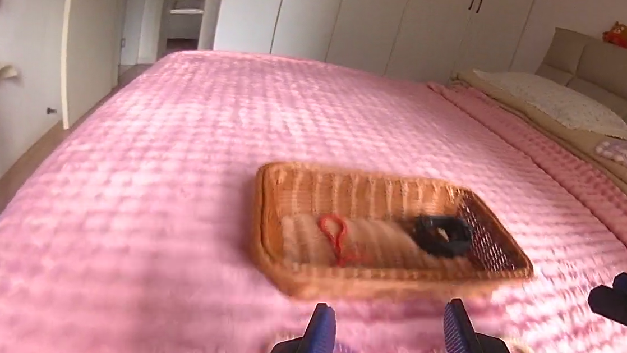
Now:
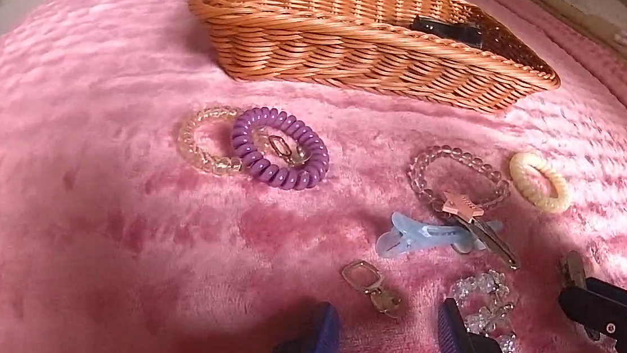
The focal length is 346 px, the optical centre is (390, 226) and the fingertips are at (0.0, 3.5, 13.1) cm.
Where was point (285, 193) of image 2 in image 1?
out of view
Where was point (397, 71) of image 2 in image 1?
[408, 290]
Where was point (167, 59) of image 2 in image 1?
[230, 273]
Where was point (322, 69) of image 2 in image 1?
[355, 293]
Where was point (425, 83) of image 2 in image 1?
[430, 292]
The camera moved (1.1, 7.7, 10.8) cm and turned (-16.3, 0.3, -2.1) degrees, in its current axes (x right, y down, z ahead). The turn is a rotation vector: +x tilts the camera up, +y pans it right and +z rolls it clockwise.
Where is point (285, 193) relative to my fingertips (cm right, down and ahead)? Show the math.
In image 1: out of view, so can't triangulate
Depth by eye: about 15.8 cm
Right of the camera: about -5.0 cm
Down from the camera: about -1.6 cm
Offset = (right, down, depth) - fingertips = (-5.0, -1.6, 15.8) - (0.0, 3.5, 13.1) = (-5.0, -5.1, 2.7) cm
Between the fingers? no
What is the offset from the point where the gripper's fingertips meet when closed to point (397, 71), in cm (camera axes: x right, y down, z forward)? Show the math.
In image 1: (408, 290)
Lens distortion: too large to triangulate
Depth by eye: about 22.8 cm
Right of the camera: about 0.5 cm
Down from the camera: about -11.0 cm
Offset = (right, down, depth) - fingertips = (0.5, -11.0, 22.8) - (0.0, 3.5, 13.1) = (0.5, -14.5, 9.7) cm
Between the fingers? no
